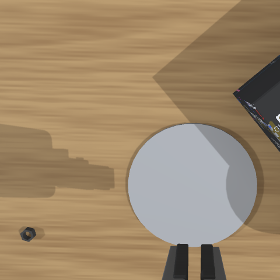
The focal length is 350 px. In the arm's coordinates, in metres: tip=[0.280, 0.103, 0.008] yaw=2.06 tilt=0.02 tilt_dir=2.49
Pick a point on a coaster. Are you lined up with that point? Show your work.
Coaster: pixel (192, 184)
Where the gripper would land: (193, 192)
Error right in the picture ≈ 0.000 m
Error up in the picture ≈ 0.006 m
Picture right, in the arm's axes = (cos(yaw), sin(yaw)) = (cos(2.06), sin(2.06)) = (-0.470, 0.883)
Picture up, in the arm's axes = (-sin(yaw), cos(yaw)) = (-0.883, -0.470)
Move = error right · picture right + error up · picture up = 0.000 · (-0.470, 0.883) + 0.006 · (-0.883, -0.470) = (-0.005, -0.003) m
Goal = tip + move = (0.280, 0.103) + (-0.005, -0.003) = (0.275, 0.100) m
Distance to move = √((-0.005)² + (-0.003)²) = 0.006 m
Lined up (within 0.02 m)? 0.006 < 0.02, so yes
